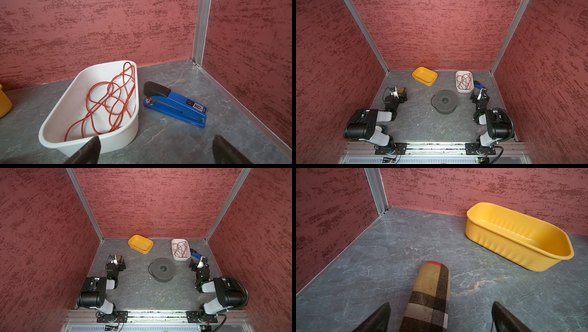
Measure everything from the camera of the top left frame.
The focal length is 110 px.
Measure the sideways offset of the white tray near column 116, row 140 from the jaws. (Unit: mm) 58 to the left
Compute the distance along the gripper's forward axis from the finger tips to the blue stapler near column 176, row 104. (Unit: mm) 128
right shift needed to reach the blue stapler near column 176, row 104? Write 1 for yes and 0 for no. 1
Along the direction of approach, how far does the white tray near column 116, row 140 lie ahead of the tips, in mm? 60
